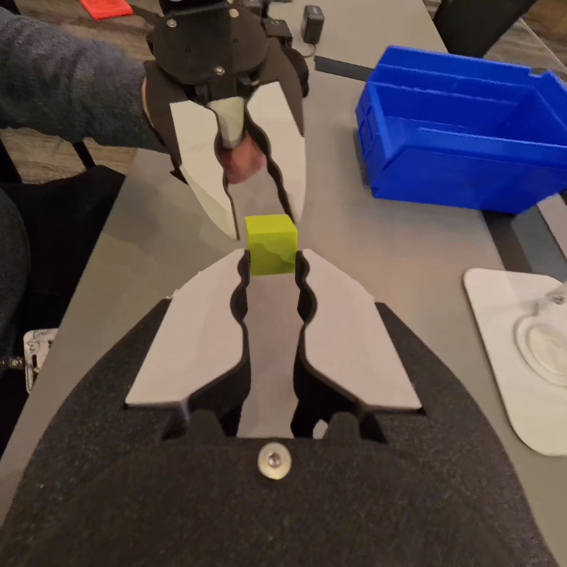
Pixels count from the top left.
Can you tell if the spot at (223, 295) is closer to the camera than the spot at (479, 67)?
yes
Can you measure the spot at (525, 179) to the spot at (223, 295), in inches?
19.9
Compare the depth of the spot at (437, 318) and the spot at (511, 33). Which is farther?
spot at (511, 33)
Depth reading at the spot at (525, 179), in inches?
15.8
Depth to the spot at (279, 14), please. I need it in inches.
31.5
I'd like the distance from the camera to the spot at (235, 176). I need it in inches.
9.1
